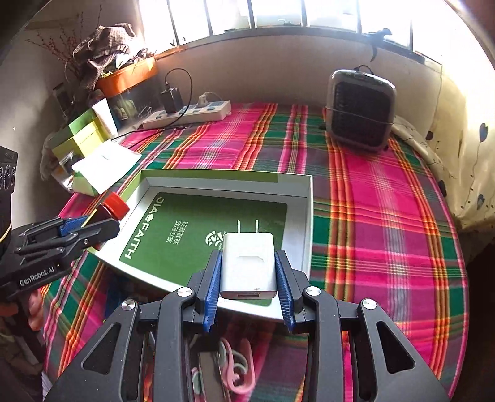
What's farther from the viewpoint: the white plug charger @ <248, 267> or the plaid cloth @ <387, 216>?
plaid cloth

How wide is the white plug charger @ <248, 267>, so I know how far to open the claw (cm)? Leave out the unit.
3.1

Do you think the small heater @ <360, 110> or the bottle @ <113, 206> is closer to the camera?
bottle

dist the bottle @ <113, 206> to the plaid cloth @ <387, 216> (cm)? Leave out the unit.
30.4

